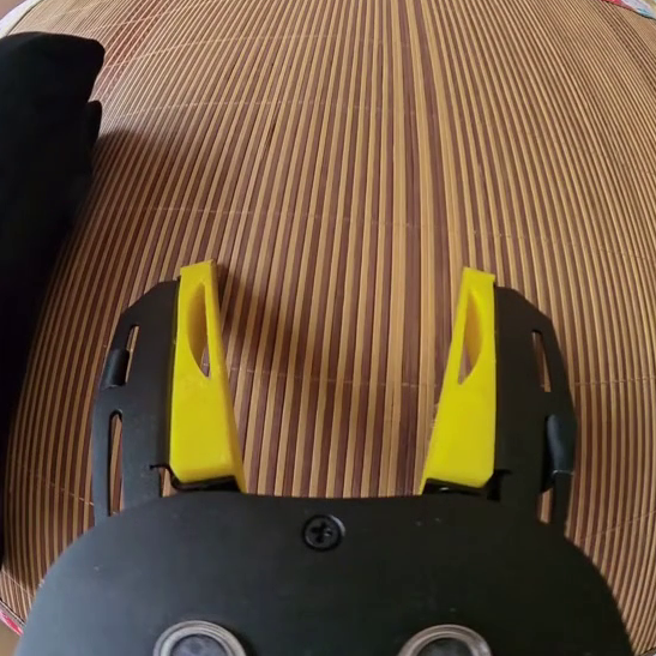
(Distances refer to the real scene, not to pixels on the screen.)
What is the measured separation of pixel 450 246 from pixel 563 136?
0.431ft

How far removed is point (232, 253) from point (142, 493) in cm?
11.8

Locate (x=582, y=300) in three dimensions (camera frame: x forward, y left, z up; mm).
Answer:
(145, -132, 9)

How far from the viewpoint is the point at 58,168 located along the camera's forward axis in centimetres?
14.3

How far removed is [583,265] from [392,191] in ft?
0.37

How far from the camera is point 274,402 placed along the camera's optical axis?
14.2 centimetres

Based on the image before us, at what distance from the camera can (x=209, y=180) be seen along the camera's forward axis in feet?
0.55

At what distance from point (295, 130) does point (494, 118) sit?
0.419ft

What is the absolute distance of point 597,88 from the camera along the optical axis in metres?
0.18

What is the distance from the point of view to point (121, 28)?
0.21 metres

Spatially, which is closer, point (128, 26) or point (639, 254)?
point (639, 254)

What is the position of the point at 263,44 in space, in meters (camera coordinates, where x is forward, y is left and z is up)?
(0.189, 0.051, 0.205)

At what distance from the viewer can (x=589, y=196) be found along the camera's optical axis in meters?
0.16

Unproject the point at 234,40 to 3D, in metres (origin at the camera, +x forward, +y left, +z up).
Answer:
(0.191, 0.076, 0.216)

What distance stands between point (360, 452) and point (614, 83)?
0.37 meters

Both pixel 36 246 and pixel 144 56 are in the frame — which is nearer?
pixel 36 246

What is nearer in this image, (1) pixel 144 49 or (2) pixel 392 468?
(2) pixel 392 468

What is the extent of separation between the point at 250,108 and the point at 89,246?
128 mm

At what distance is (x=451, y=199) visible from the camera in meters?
0.16

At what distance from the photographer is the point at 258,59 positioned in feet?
0.61

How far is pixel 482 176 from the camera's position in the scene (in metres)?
0.16
